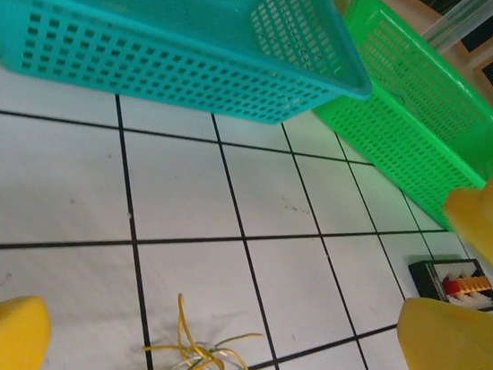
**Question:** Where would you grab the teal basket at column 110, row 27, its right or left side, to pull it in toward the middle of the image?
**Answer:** Right.

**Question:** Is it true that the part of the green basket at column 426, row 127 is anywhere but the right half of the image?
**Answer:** No.

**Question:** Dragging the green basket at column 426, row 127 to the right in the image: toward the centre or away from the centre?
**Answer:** Away from the centre.

